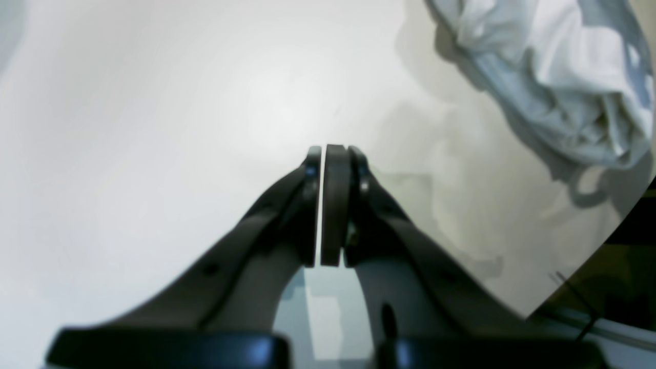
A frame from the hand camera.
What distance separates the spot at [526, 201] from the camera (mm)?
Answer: 232
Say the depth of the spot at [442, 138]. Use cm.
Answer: 21.4
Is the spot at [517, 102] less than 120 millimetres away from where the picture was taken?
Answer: No.
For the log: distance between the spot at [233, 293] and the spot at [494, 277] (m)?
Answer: 0.224
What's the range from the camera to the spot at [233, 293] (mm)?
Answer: 58
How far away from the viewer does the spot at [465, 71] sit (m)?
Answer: 0.222
